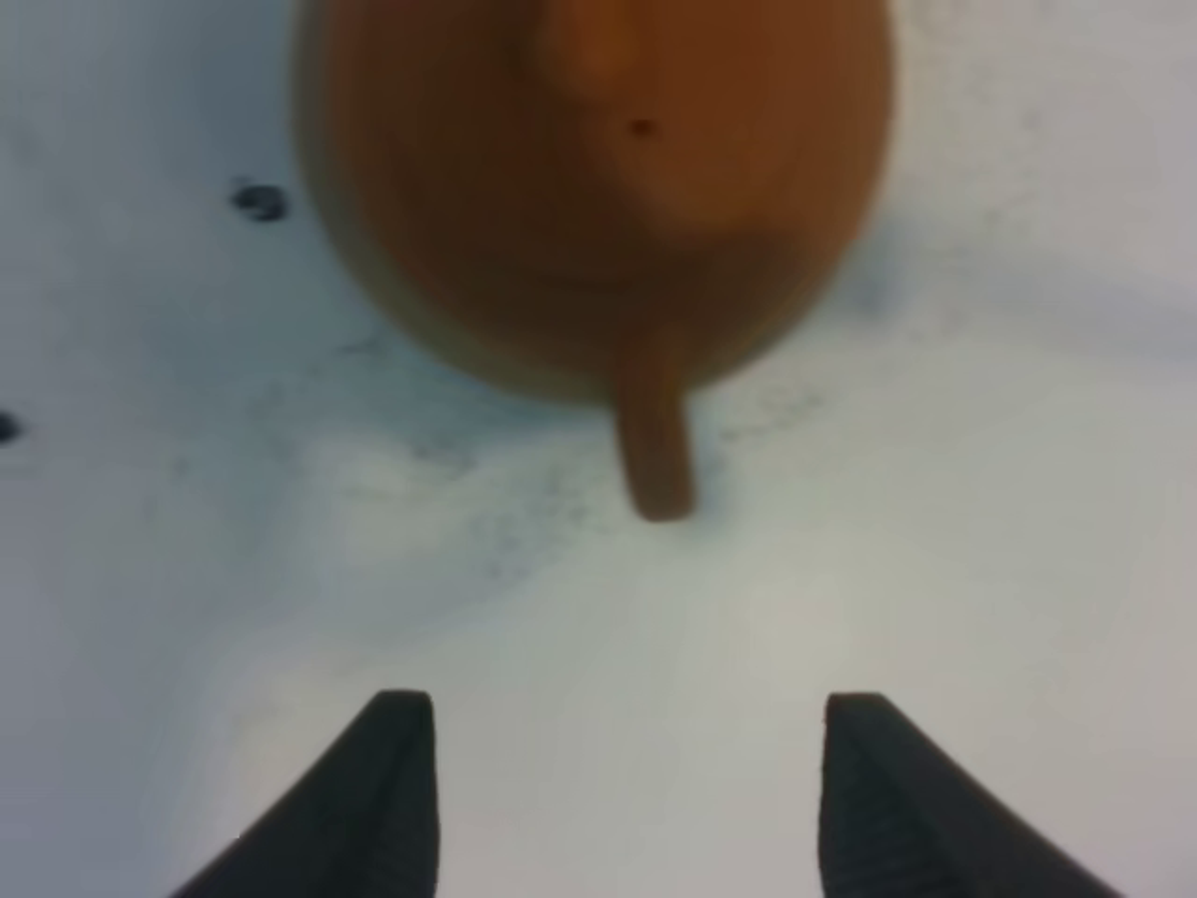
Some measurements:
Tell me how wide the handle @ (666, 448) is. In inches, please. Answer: 0.5
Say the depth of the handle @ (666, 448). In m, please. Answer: 0.229
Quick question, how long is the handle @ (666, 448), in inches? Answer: 1.5
